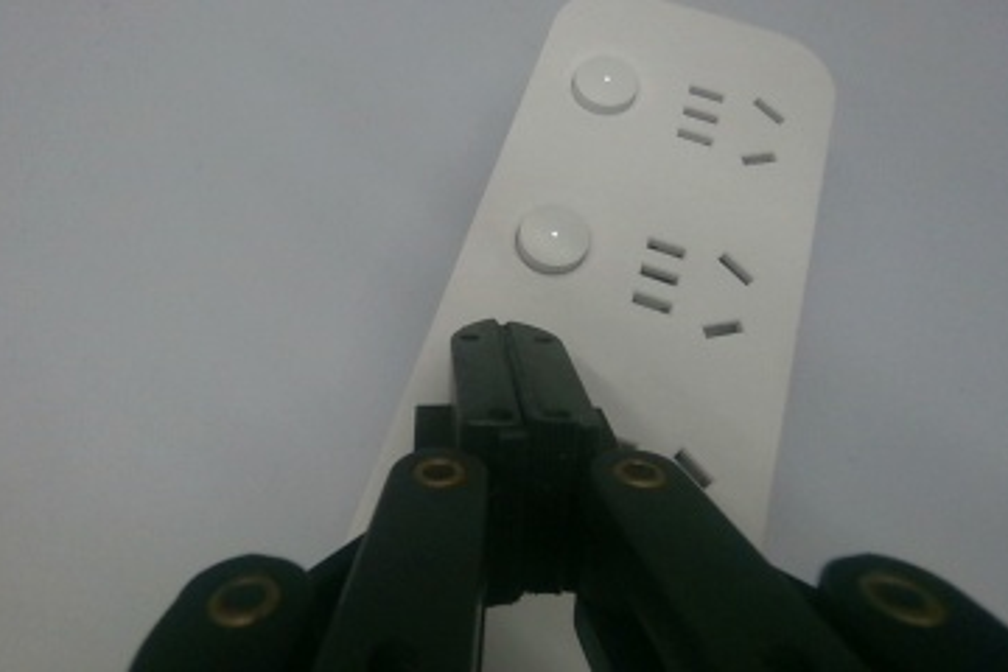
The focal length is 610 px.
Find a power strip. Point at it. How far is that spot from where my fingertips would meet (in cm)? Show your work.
Where the fingertips would meet: at (481, 371), depth: about 11.2 cm
Power strip: at (735, 211), depth: about 12.8 cm
Ahead = object depth - fingertip depth = 12.8 - 11.2 = 1.6 cm
Right of the fingertips: about 5.5 cm
Down from the fingertips: about -3.3 cm
Straight-line distance = sqrt(ahead^2 + right^2 + down^2) = sqrt(1.6^2 + 5.5^2 + (-3.3)^2) = 6.6 cm
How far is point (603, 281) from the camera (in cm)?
12.1
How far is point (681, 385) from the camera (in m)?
0.114
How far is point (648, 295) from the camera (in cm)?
12.0
